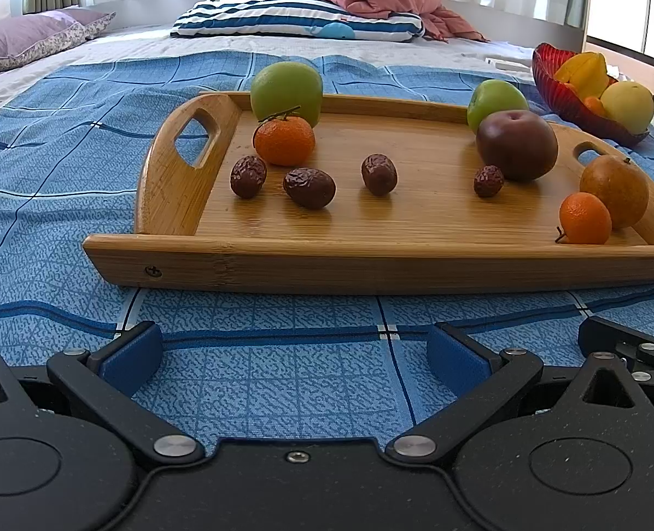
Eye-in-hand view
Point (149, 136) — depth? about 30.6 centimeters
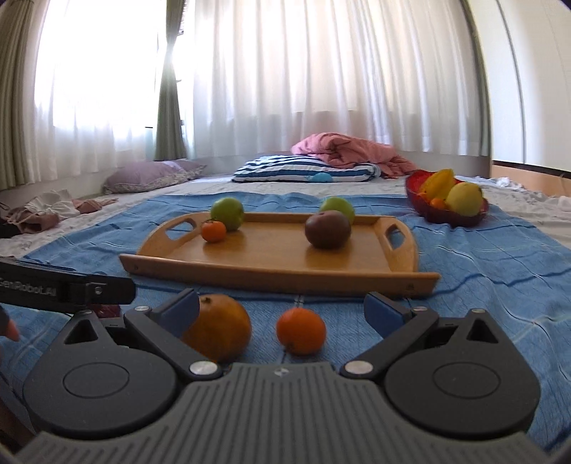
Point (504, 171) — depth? about 116.3 centimeters
